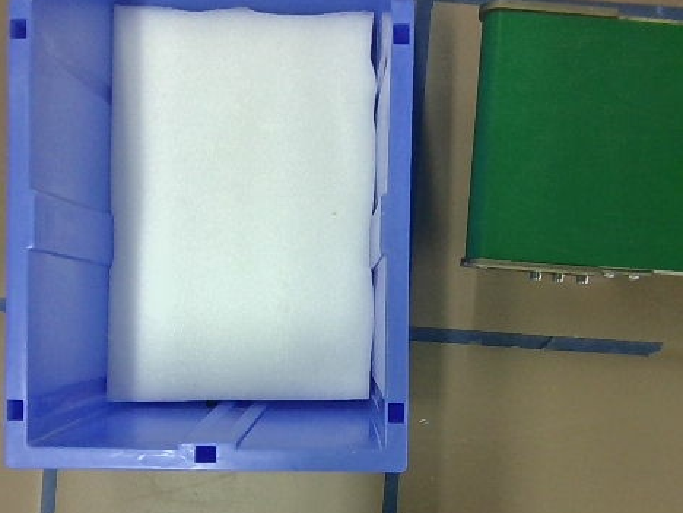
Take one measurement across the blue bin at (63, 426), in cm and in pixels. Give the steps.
Real size ≈ 20.1 cm
Edges: (8, 212), (407, 217)
Size in the image = √((407 − 8)² + (217 − 212)²) = 399 px
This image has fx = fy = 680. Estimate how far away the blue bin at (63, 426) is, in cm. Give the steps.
Distance = focal length × real size ÷ size in the image = 680 × 20.1 ÷ 399 = 34.3 cm
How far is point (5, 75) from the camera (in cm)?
47.5
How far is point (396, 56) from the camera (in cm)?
33.7
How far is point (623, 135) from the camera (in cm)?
40.4
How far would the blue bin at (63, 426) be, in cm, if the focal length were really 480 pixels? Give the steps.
Distance = focal length × real size ÷ size in the image = 480 × 20.1 ÷ 399 = 24.2 cm
